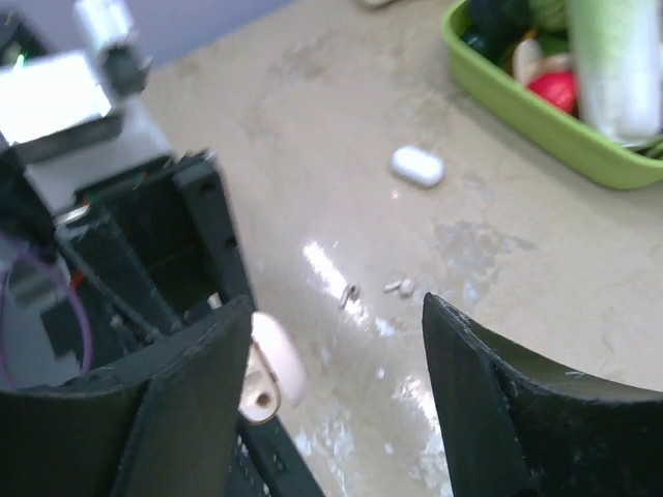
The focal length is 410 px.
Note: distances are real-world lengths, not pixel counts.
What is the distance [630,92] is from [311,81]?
0.402m

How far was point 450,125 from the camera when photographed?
54.9cm

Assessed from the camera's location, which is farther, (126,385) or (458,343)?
(458,343)

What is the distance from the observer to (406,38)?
634 mm

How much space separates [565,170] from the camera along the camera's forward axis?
50.5 cm

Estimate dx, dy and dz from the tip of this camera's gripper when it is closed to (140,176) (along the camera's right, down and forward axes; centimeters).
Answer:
(-9.3, -5.5, 4.3)

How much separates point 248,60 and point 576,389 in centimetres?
68.6

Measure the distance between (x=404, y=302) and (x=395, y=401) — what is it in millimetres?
103

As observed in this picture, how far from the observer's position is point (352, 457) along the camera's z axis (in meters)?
0.381

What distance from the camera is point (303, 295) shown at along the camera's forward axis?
1.494 ft

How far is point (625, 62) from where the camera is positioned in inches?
16.09

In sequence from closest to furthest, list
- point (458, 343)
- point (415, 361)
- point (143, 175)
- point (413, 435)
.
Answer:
point (458, 343), point (143, 175), point (413, 435), point (415, 361)

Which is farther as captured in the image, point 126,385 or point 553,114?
point 553,114

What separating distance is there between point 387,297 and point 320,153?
22.0cm

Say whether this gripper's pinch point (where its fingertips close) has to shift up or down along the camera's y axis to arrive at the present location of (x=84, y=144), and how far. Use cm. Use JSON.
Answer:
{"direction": "up", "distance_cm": 6.2}

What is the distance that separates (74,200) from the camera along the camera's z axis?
18.3 cm

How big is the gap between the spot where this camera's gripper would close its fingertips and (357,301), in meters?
0.301

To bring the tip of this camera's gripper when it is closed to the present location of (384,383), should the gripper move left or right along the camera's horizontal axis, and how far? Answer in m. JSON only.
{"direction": "right", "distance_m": 0.047}

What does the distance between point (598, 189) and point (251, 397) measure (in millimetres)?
482

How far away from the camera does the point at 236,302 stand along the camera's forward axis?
0.132 meters

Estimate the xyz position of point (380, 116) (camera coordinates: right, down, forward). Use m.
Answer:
(0.057, -0.192, 0.565)

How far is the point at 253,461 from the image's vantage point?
38.3 cm

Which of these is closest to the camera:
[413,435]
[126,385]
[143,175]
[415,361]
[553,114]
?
[126,385]

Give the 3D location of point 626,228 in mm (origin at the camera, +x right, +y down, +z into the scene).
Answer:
(330, -31, 464)

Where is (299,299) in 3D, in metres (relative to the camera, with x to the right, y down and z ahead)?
(-0.044, 0.050, 0.454)

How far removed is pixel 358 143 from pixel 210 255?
15.00 inches

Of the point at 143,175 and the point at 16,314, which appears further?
the point at 16,314
